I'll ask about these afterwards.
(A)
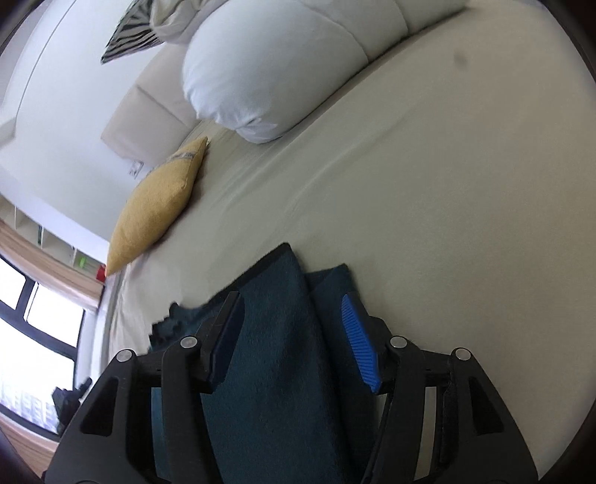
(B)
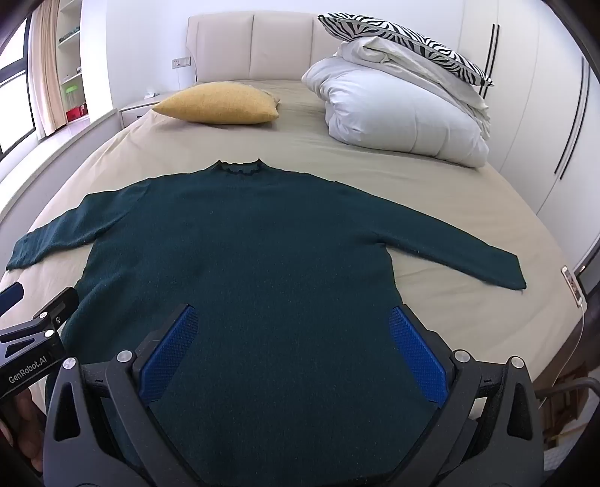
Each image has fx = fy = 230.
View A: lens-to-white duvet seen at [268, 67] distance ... 196 mm
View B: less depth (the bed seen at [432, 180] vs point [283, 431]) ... point [283, 431]
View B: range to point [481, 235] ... 368 mm
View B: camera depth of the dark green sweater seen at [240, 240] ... 320 mm
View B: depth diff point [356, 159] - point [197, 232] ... 192 mm
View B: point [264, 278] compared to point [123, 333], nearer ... point [123, 333]
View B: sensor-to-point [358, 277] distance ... 307 mm
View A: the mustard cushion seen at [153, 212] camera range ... 470 mm
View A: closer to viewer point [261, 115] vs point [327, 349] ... point [327, 349]
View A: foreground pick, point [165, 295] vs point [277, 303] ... point [277, 303]
